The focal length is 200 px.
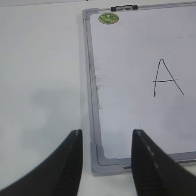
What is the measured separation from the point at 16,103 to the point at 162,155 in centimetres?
33.9

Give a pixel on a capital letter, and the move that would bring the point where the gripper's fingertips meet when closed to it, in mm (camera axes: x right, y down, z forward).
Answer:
(168, 78), offset (133, -67, 271)

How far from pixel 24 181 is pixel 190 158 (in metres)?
0.283

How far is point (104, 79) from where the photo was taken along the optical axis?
39.9 cm

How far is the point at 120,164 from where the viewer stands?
0.964 feet

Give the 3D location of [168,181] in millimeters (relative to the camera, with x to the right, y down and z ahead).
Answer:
(24, 28, 69)

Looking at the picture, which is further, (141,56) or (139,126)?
(141,56)

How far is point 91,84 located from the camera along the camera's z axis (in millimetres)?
395

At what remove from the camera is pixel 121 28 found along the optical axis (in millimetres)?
502

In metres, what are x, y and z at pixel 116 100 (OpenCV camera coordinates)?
(0.034, 0.004, 0.367)

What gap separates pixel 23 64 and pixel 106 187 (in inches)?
12.07

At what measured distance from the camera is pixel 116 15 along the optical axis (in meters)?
0.539

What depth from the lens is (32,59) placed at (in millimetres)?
449

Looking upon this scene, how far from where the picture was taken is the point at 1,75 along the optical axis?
1.391ft

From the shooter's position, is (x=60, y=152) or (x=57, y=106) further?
(x=57, y=106)

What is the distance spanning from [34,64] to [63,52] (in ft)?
0.228

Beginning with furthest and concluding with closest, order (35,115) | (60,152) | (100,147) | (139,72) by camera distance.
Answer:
1. (139,72)
2. (35,115)
3. (100,147)
4. (60,152)

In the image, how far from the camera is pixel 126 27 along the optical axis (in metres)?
0.503
